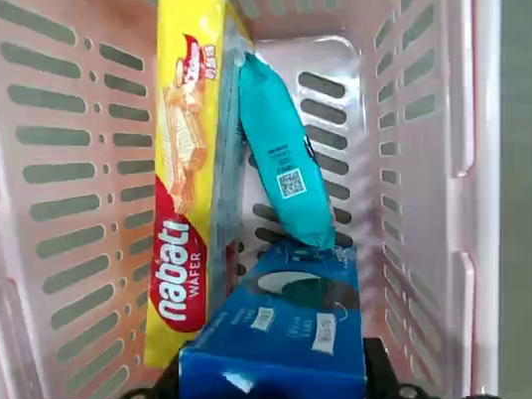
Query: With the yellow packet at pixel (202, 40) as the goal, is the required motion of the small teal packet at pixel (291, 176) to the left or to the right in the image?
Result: left
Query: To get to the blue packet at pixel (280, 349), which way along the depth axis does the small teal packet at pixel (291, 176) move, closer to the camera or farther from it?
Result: closer
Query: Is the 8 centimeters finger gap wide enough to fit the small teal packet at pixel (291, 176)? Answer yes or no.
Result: yes
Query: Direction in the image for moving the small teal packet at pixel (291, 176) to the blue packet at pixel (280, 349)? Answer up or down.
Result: down
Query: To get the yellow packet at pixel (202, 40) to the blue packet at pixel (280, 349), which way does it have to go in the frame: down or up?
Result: down
